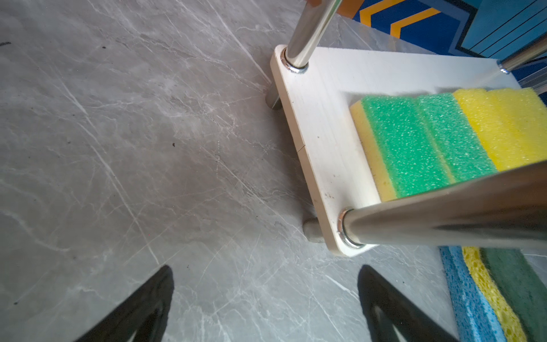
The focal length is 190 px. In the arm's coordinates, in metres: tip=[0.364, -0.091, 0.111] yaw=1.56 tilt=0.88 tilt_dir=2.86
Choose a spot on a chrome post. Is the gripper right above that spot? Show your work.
Chrome post: at (491, 210)
Going straight down, the gripper lands at: (232, 264)
Gap right in the image ≈ 0.077 m
Gap up in the image ≈ 0.025 m
Image right, in the arm's axes = (cos(yaw), sin(yaw)) = (cos(1.56), sin(1.56)) = (0.011, 1.000)
Image up, in the arm's axes = (-sin(yaw), cos(yaw)) = (-1.000, 0.011)
Move = gap right · image right + gap up · image up = 0.077 · (0.011, 1.000) + 0.025 · (-1.000, 0.011) = (-0.024, 0.077) m
Target = tip + move = (0.364, -0.091) + (-0.024, 0.077) = (0.340, -0.014) m
Length of the move = √((-0.024)² + 0.077²) = 0.081 m
Lined up (within 0.02 m)? 0.081 ≥ 0.02, so no
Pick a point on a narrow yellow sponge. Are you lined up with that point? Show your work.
Narrow yellow sponge: at (494, 295)
Going straight down, the gripper lands at: (232, 264)
Gap right in the image ≈ 0.284 m
Gap up in the image ≈ -0.034 m
Image right, in the arm's axes = (cos(yaw), sin(yaw)) = (cos(1.56), sin(1.56)) = (0.011, 1.000)
Image up, in the arm's axes = (-sin(yaw), cos(yaw)) = (-1.000, 0.011)
Move = gap right · image right + gap up · image up = 0.284 · (0.011, 1.000) + (-0.034) · (-1.000, 0.011) = (0.037, 0.284) m
Target = tip + move = (0.364, -0.091) + (0.037, 0.284) = (0.401, 0.193) m
Length of the move = √(0.037² + 0.284²) = 0.286 m
Lined up (within 0.02 m)? 0.286 ≥ 0.02, so no
